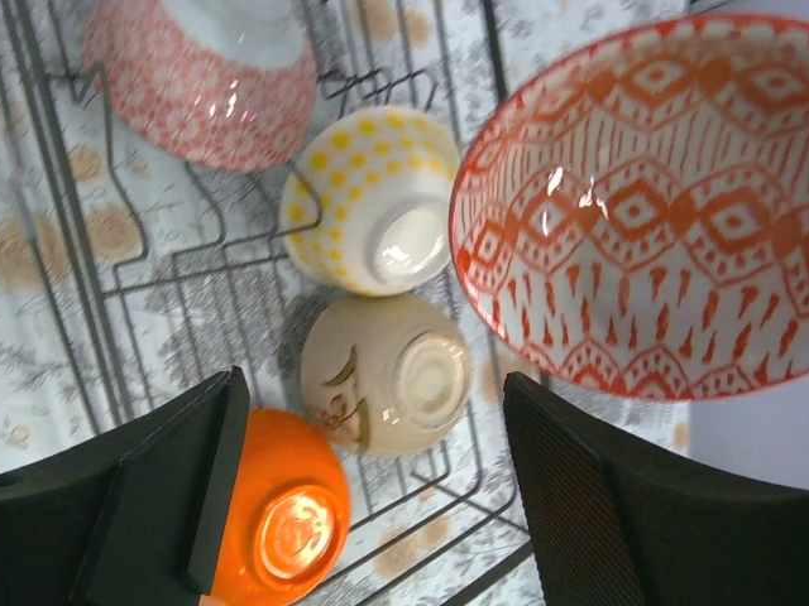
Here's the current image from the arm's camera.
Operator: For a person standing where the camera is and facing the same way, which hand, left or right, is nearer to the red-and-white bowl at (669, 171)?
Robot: right
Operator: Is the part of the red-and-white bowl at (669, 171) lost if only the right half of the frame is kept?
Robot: no
